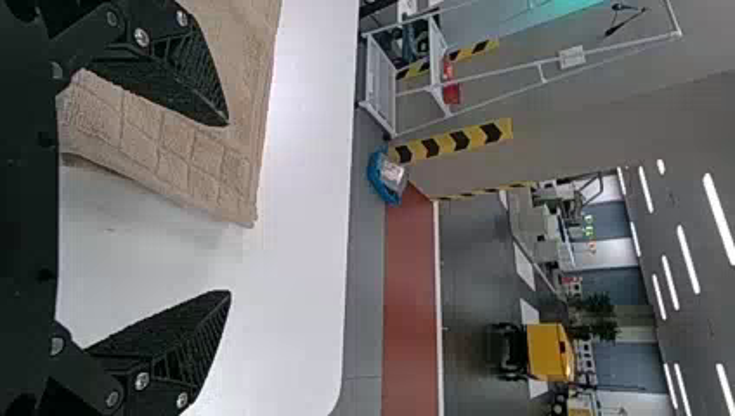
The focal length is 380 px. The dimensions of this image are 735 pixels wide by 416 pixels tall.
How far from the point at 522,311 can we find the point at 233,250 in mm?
6559

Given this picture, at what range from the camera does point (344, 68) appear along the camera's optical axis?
0.552m

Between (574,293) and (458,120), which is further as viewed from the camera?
(574,293)

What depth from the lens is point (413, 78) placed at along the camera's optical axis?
8.480 ft

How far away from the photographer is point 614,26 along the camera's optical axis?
77.47 inches

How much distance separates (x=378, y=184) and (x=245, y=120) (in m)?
1.887

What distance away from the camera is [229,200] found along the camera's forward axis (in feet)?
1.023

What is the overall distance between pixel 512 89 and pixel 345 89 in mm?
1896

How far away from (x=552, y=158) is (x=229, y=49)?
2.394 metres

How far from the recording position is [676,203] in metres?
6.897

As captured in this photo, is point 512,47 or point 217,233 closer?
point 217,233

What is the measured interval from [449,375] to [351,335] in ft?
4.796

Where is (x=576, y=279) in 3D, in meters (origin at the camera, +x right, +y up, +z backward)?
(6.989, -2.531, -12.872)

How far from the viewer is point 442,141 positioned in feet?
7.584

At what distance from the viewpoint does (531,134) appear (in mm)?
2133

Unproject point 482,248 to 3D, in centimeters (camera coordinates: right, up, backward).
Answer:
(129.3, -50.0, -444.0)

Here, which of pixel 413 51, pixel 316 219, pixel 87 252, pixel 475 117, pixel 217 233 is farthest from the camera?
pixel 413 51

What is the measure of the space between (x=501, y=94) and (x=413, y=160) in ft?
2.155

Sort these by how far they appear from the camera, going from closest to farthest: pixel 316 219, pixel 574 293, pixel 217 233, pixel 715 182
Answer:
pixel 217 233
pixel 316 219
pixel 715 182
pixel 574 293

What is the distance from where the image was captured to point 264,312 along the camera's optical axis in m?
0.343

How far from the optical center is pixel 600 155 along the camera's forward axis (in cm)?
231.7

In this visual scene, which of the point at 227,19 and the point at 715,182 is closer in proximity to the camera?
the point at 227,19

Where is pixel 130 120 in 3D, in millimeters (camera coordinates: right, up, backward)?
(-164, 58, -253)
